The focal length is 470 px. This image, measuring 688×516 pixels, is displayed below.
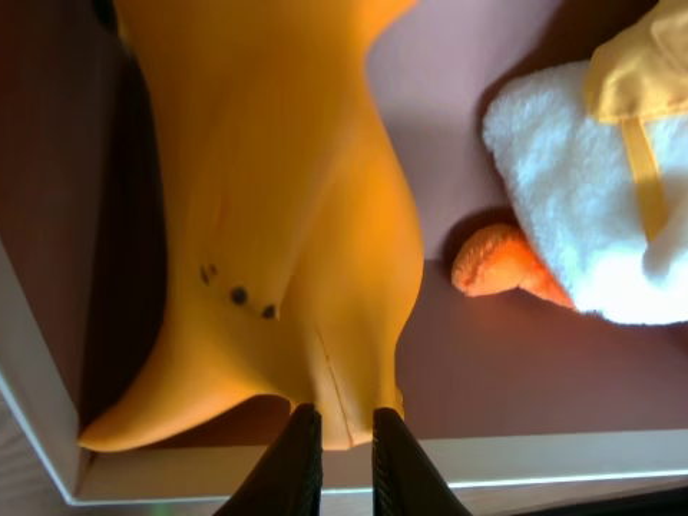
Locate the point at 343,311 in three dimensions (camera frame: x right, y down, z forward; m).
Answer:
(0.000, 0.010, 0.089)

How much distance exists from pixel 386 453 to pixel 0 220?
7.0 cm

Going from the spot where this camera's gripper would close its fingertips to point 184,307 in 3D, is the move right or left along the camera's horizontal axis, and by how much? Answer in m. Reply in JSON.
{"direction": "left", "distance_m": 0.031}

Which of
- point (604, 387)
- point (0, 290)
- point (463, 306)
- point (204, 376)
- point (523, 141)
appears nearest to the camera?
point (0, 290)

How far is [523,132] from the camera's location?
12.3 cm

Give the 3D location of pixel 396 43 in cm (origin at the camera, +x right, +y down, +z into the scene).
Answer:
(1.5, -6.1, 13.2)

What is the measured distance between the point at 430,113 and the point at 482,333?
7.5 cm

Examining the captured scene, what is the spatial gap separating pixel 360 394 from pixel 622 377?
4.02 inches

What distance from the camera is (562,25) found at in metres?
0.13

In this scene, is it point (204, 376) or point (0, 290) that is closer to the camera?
point (0, 290)

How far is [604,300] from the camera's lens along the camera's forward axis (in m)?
0.12

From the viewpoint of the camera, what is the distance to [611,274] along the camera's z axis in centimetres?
10.9

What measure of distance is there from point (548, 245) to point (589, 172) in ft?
0.07

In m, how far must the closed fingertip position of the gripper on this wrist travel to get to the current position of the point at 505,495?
0.28

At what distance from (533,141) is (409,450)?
0.285ft

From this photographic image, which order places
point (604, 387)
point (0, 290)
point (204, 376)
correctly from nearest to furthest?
point (0, 290), point (204, 376), point (604, 387)

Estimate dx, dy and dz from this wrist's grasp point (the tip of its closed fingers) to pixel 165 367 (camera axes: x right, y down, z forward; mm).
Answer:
(-36, -12, 0)

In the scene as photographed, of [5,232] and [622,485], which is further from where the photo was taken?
[622,485]

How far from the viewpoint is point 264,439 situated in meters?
0.11

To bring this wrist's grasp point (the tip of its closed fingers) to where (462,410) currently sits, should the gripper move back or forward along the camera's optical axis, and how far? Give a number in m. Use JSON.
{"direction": "forward", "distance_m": 0.042}

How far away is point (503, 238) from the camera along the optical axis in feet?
0.50

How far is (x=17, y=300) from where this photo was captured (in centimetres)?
7.7

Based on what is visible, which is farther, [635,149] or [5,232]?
[635,149]

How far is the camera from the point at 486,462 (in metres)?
0.13

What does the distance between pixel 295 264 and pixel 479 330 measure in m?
0.10

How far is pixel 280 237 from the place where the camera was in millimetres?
84

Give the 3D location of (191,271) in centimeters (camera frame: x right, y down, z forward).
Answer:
(-2.9, 0.3, 8.7)
